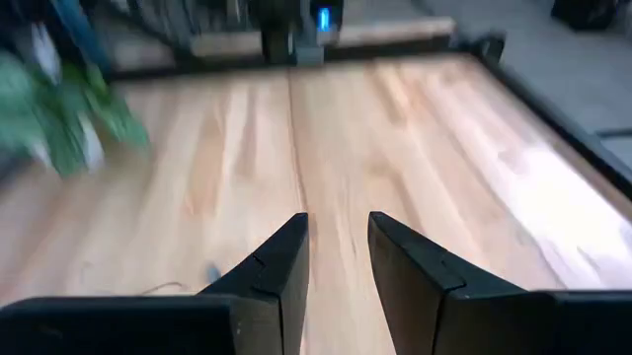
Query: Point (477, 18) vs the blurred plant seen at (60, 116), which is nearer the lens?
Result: blurred plant seen at (60, 116)
